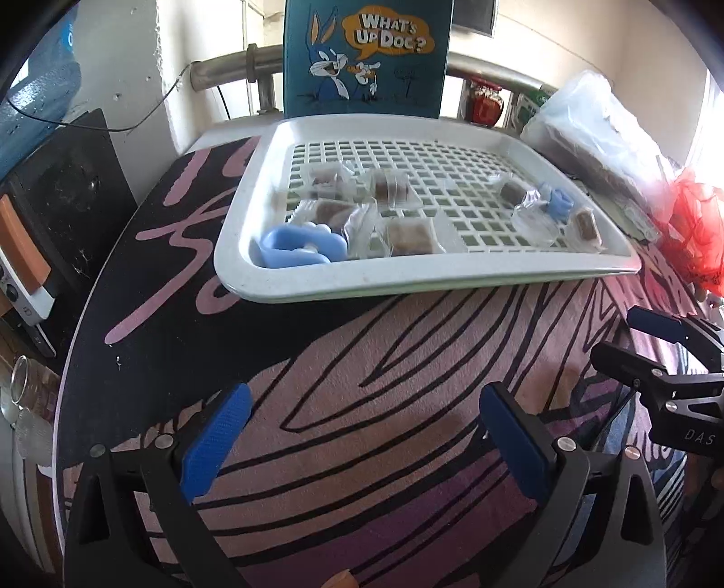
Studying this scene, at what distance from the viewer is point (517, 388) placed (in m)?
0.12

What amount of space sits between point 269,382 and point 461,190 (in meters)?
0.20

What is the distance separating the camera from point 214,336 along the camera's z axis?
0.13 meters

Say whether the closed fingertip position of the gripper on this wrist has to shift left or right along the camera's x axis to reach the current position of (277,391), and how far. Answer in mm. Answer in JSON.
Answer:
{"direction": "left", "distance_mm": 37}

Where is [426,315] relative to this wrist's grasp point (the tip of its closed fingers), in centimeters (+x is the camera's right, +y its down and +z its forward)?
(3.4, -2.9, 1.4)

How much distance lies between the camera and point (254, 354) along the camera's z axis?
124mm

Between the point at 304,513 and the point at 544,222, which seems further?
the point at 544,222

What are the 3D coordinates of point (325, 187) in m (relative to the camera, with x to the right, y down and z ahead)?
(-0.023, -0.072, 0.161)

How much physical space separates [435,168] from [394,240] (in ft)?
0.49

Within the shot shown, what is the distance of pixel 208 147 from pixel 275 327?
0.972 ft

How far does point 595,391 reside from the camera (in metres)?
0.12

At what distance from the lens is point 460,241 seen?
6.11 inches

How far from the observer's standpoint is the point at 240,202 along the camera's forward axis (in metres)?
0.14

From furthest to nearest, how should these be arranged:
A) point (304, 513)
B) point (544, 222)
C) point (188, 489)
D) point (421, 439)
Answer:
point (544, 222) → point (421, 439) → point (304, 513) → point (188, 489)

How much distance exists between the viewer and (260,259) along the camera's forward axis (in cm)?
13.0

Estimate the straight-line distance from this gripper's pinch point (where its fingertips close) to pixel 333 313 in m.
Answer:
0.04

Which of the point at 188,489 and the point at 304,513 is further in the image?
the point at 304,513

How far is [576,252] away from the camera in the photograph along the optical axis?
6.82 inches

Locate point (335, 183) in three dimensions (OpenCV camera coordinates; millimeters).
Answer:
(-18, -75, 162)

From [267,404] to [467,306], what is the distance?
115mm

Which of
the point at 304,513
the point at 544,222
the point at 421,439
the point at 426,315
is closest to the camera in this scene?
the point at 304,513

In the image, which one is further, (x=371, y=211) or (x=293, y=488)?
(x=371, y=211)

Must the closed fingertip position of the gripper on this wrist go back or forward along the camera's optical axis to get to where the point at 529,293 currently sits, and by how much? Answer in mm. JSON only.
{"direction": "forward", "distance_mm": 28}

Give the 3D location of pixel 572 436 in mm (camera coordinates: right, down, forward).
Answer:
(107, 68, 100)

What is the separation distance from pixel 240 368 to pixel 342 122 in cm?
26.9

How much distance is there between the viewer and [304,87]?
31.7 cm
